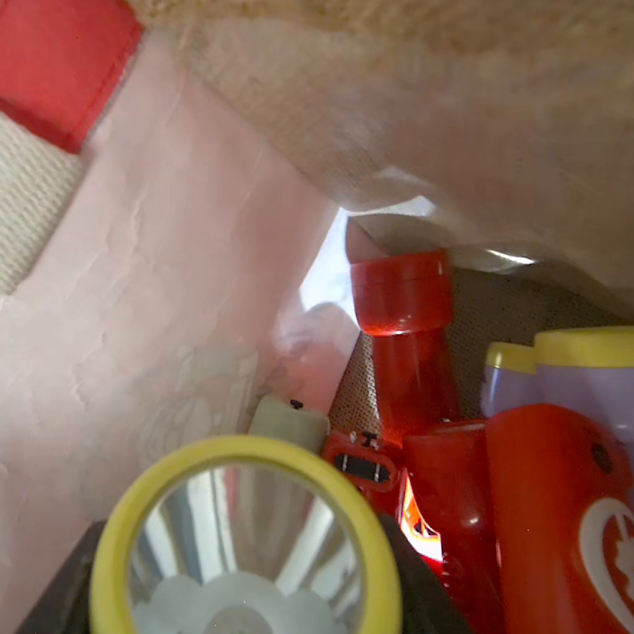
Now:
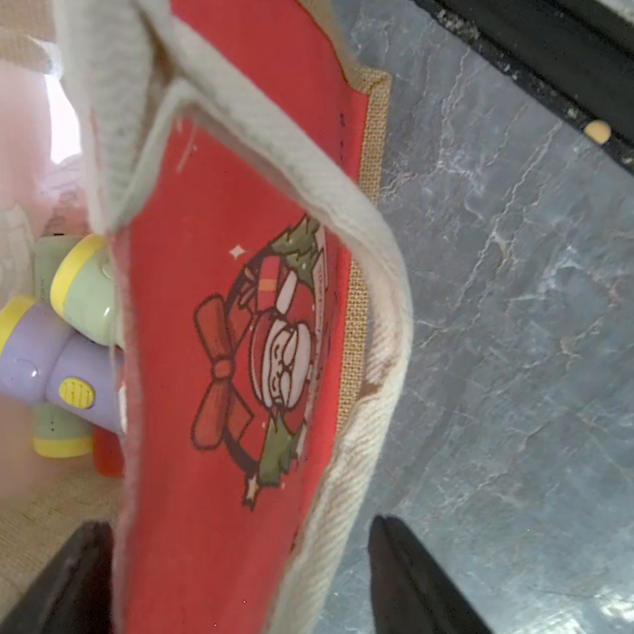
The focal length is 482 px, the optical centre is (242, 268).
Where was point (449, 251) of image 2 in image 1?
out of view
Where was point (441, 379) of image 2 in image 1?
out of view
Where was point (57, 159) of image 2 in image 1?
[307, 304]
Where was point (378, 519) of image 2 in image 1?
moved
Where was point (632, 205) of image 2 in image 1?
out of view
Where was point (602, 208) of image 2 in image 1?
out of view
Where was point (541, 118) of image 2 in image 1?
out of view
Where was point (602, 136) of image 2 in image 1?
out of view
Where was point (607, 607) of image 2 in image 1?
out of view
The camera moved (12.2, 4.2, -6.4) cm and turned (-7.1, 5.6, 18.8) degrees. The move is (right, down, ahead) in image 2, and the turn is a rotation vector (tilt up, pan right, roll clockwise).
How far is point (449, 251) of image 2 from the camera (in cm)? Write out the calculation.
Same point in image 1: out of view, so can't triangulate
Depth by eye ~ 25.5 cm
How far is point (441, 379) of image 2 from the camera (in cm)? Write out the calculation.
Same point in image 1: out of view, so can't triangulate
Depth by eye ~ 25.8 cm
